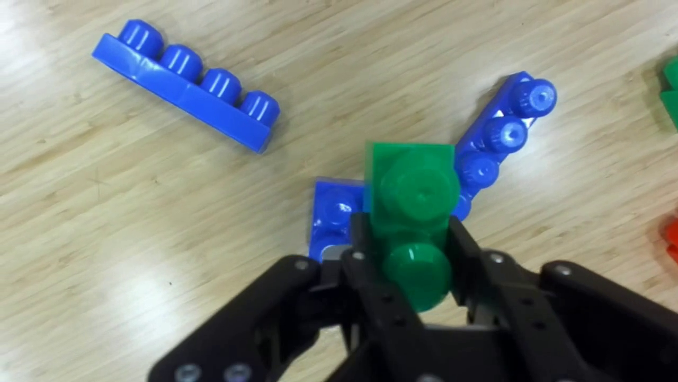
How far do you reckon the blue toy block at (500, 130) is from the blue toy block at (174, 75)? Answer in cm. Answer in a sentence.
I get 22.6 cm.
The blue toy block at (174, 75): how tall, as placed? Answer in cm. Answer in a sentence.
I'd say 3.2 cm.
